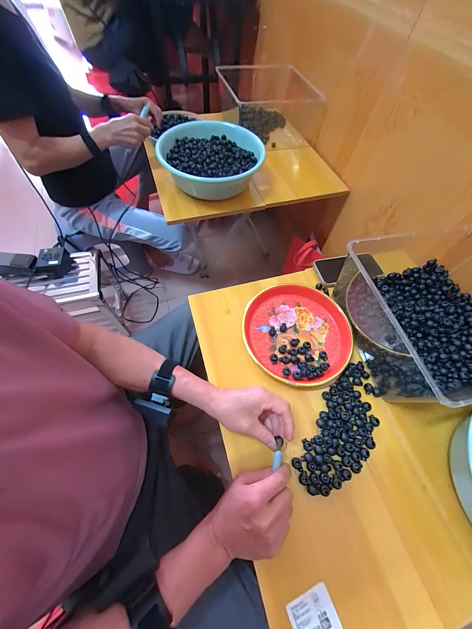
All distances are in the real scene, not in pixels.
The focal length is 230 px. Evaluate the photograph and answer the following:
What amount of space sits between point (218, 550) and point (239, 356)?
27.6cm

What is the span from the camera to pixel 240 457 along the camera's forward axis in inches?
14.97

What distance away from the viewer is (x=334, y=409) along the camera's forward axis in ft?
1.34

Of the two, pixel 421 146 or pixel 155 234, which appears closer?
pixel 421 146

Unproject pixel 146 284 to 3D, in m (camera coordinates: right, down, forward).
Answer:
(-0.394, -0.134, 1.023)

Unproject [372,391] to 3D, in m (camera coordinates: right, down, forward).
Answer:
(0.250, 0.141, 0.426)

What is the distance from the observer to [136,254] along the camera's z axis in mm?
1044

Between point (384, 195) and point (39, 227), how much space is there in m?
1.97

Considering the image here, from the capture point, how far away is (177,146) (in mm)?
627

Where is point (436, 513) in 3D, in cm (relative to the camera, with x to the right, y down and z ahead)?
(29.6, 29.5, 34.4)

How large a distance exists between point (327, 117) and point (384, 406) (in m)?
0.81

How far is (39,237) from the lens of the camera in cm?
159.3

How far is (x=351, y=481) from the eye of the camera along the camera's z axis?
36.4 centimetres

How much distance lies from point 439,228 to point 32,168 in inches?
35.49

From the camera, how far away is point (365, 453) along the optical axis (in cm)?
38.3

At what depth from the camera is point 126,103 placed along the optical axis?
0.62 meters

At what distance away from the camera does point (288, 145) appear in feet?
2.56

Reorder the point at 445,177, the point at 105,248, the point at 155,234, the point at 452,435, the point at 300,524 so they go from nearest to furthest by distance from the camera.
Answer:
1. the point at 300,524
2. the point at 452,435
3. the point at 445,177
4. the point at 155,234
5. the point at 105,248

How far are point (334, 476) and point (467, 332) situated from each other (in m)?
0.36

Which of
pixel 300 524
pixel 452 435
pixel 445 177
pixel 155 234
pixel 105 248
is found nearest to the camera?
pixel 300 524

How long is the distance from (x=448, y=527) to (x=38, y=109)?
109.6 centimetres

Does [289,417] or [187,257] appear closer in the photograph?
[289,417]
